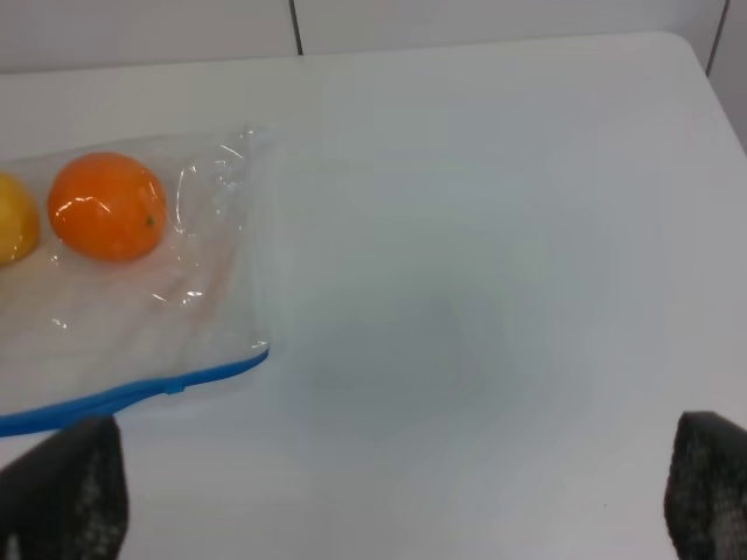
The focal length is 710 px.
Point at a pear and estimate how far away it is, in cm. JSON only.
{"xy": [13, 233], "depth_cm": 48.3}
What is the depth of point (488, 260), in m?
0.47
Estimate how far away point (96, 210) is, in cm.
45.0
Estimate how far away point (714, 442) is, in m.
0.11
